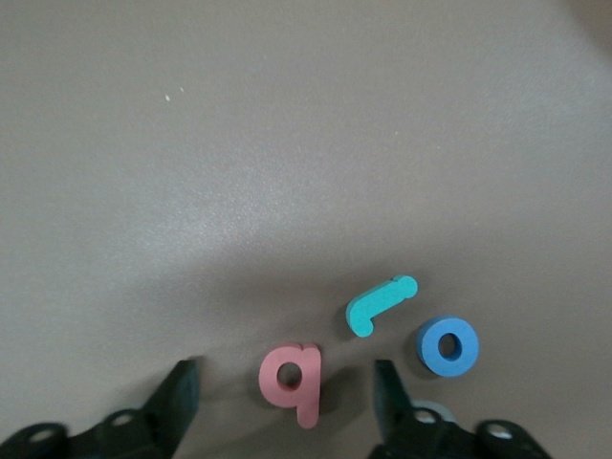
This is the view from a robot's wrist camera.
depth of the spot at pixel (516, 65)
17.4 cm
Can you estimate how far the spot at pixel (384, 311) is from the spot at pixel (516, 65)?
13.1 cm
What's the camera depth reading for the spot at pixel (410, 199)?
16.7 cm
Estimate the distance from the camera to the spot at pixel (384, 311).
16.4 cm
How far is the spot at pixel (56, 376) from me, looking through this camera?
15.1 cm
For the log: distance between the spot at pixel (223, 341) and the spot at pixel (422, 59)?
15.5 cm
